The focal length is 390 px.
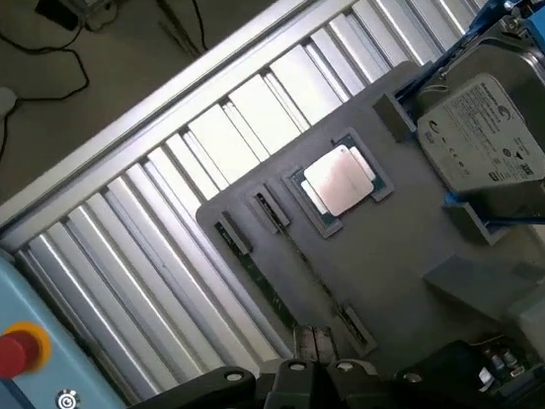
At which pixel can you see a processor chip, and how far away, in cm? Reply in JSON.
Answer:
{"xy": [342, 180], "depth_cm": 28.4}

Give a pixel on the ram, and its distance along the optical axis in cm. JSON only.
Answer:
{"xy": [266, 288], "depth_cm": 29.8}

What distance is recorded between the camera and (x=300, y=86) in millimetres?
308

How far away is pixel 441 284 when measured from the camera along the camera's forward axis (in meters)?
0.261

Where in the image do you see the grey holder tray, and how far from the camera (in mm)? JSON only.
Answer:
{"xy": [402, 236], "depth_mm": 295}

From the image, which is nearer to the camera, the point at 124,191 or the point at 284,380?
the point at 284,380

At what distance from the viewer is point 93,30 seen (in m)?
1.205

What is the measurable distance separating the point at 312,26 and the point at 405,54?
7.6 centimetres

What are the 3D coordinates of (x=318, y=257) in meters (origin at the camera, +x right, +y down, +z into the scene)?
(0.036, 0.041, 0.298)

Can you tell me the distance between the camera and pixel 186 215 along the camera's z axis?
31.4 cm

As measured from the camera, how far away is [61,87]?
47.88 inches

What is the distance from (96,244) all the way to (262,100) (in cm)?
17.7

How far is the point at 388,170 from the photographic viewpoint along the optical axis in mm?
296

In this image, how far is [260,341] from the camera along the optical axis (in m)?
0.308

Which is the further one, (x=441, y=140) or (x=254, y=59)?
(x=254, y=59)

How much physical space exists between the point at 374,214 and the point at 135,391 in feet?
0.787

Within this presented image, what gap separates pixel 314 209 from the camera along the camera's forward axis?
0.290 metres

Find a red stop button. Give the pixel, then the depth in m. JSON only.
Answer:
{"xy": [12, 350], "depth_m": 0.254}

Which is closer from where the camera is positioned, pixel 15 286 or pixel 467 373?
pixel 467 373

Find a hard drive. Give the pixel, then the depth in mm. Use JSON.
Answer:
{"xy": [486, 138], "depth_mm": 208}

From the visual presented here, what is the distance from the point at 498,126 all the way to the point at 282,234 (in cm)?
16.2

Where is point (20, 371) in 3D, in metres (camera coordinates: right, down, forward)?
(-0.167, 0.111, 0.254)
